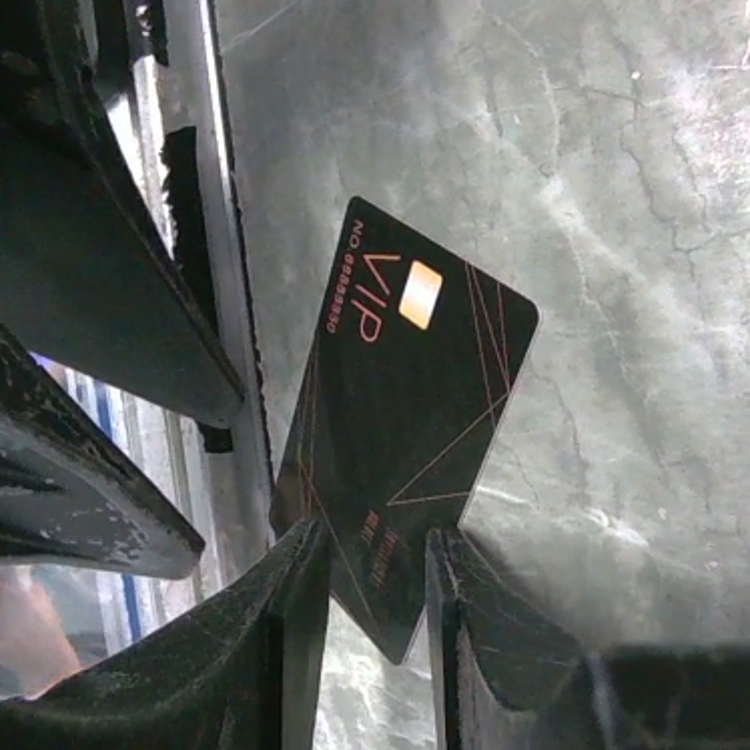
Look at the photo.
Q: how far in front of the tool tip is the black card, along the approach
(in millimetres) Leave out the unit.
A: 23
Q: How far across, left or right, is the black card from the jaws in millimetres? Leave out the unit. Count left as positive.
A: -2
